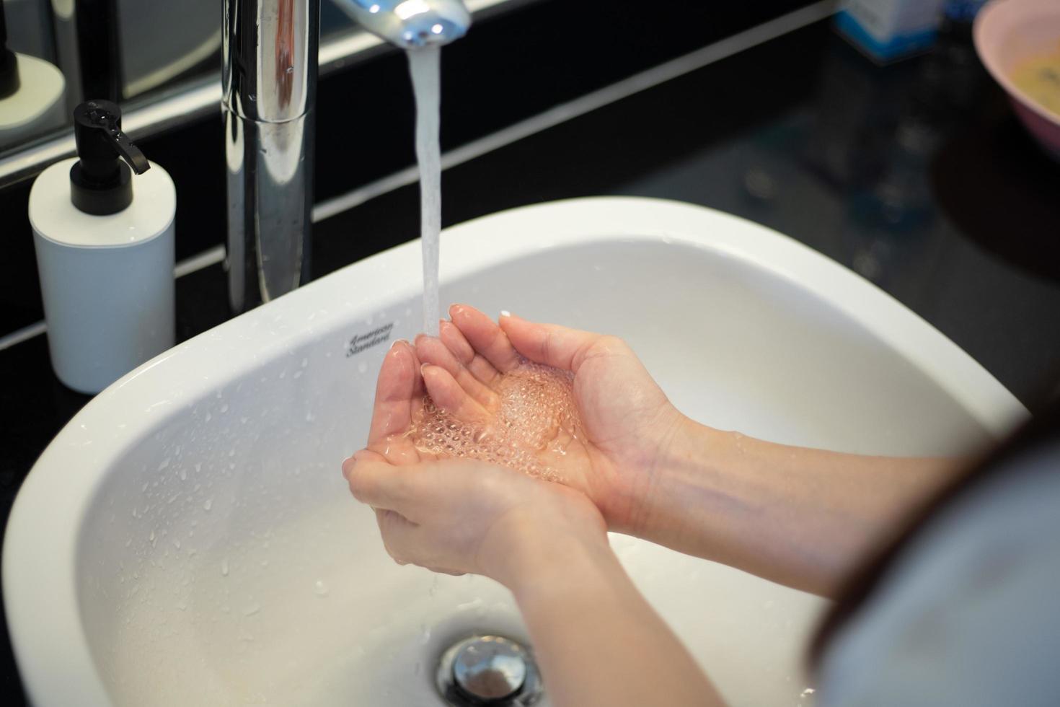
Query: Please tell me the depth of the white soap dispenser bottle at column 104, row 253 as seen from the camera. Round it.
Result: 96 centimeters
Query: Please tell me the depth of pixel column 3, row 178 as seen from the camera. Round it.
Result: 102 centimeters
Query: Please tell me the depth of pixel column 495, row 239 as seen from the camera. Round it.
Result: 108 centimeters
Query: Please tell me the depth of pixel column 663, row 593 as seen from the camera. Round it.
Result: 109 centimeters
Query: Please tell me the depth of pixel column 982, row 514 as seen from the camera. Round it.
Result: 64 centimeters
